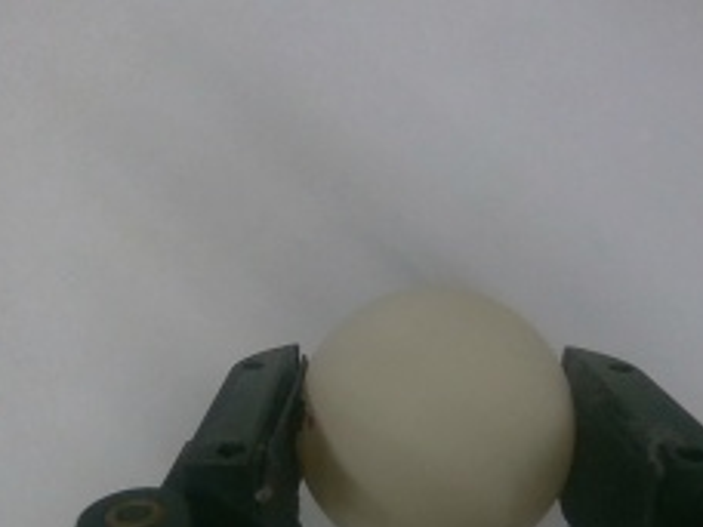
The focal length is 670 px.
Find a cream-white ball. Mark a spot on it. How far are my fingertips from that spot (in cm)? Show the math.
Where the fingertips would meet: at (415, 405), depth ≈ 11.2 cm
Cream-white ball: at (436, 426), depth ≈ 8.7 cm
Ahead = object depth - fingertip depth = 8.7 - 11.2 = -2.5 cm
Right of the fingertips ≈ 0.1 cm
Down from the fingertips ≈ 0.1 cm
Straight-line distance = sqrt(ahead^2 + right^2 + down^2) = sqrt((-2.5)^2 + 0.1^2 + 0.1^2) = 2.5 cm
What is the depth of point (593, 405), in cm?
9.0
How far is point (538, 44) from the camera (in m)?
0.19
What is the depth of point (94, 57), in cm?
17.9
